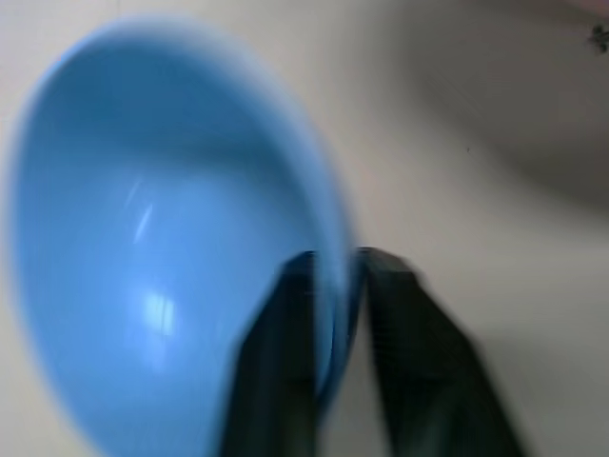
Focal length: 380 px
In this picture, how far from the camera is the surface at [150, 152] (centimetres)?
14.6 cm
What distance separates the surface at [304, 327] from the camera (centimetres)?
6.8 cm
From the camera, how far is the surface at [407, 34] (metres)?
0.133 m
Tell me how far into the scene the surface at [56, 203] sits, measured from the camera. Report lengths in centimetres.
14.8 cm
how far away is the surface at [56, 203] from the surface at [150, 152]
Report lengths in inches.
1.7 in
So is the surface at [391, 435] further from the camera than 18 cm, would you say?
nope
